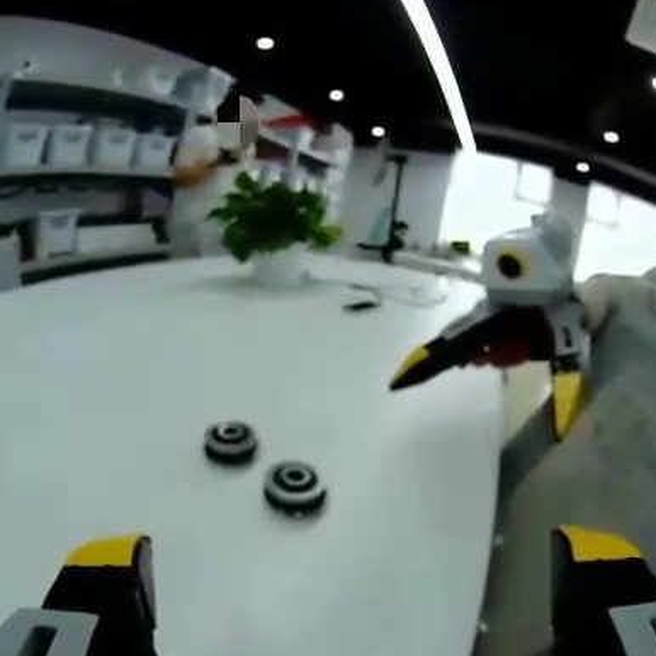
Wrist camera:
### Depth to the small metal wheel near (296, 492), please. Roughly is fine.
0.23 m

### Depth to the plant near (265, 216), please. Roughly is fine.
0.83 m

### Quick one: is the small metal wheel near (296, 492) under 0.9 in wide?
no

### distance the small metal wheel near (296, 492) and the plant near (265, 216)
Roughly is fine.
0.78 m

